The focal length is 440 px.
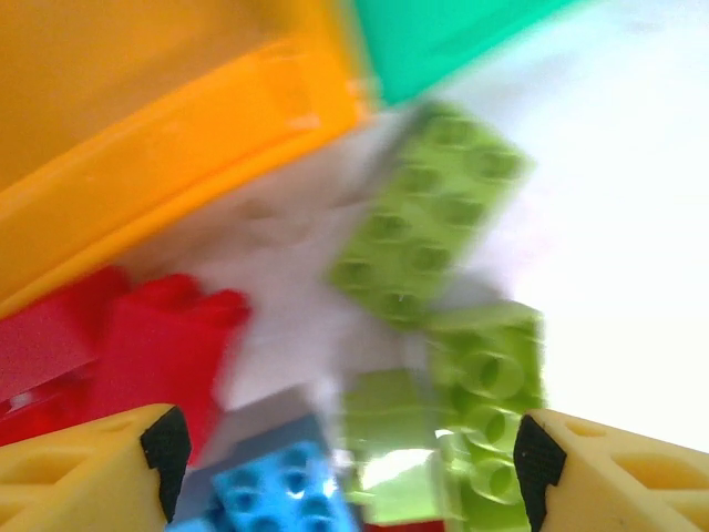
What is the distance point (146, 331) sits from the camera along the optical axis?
0.110m

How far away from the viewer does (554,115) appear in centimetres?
13.3

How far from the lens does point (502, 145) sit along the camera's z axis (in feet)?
0.409

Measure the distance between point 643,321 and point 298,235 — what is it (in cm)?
11.5

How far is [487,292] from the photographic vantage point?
13.9 centimetres

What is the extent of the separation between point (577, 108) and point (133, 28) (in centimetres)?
13.7

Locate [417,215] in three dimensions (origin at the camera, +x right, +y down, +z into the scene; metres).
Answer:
(0.020, -0.016, 0.126)

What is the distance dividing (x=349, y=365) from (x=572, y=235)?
0.082 m

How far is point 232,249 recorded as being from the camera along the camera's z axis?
0.139m

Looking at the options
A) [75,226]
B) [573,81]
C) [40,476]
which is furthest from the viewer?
[573,81]

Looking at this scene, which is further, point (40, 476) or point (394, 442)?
point (394, 442)

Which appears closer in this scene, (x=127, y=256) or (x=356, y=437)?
(x=356, y=437)

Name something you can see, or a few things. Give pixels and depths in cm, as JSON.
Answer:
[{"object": "lime brick", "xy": [487, 382], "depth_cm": 12.1}, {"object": "blue brick", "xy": [277, 499], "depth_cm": 12.6}]

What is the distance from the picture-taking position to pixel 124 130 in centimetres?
9.0

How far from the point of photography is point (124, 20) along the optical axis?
13.0 centimetres

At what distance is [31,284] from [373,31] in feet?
0.320

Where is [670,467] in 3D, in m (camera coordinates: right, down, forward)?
(0.052, 0.032, 0.070)

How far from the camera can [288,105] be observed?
9.4 cm
